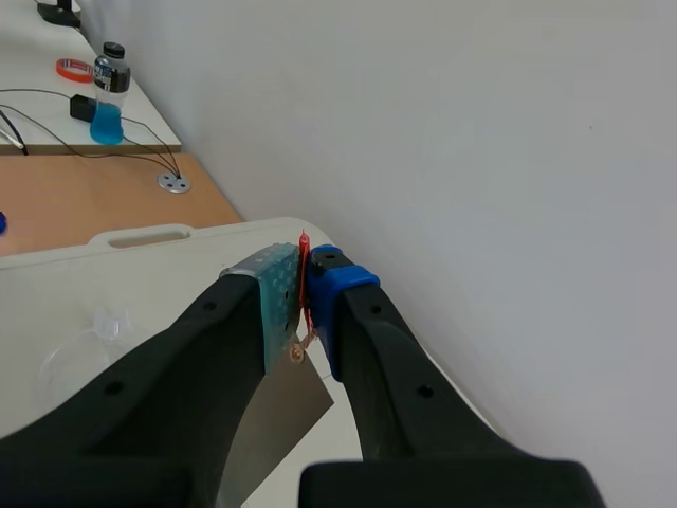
Pixel 88,222 further away than pixel 555,451?
=> Yes.
Let me check the distance from pixel 220,157 to pixel 587,25. Answer in centimetres.
=> 79.7 centimeters.
Not the pixel distance, the real one: how far is pixel 198,274 from pixel 555,451 (centimetres)?
=> 55.1 centimeters.
Pixel 120,64 to pixel 407,48, how far (centimetres)?
=> 63.4 centimeters.
What depth would a depth sensor at the camera report for pixel 220,157 (centimetres)?
=> 100.9 centimeters.
How far is pixel 198,274 from me, looking through this camera (centimetres)?
=> 52.8 centimeters.
Range to pixel 587,25 (centimetres)?
=> 45.6 centimeters.
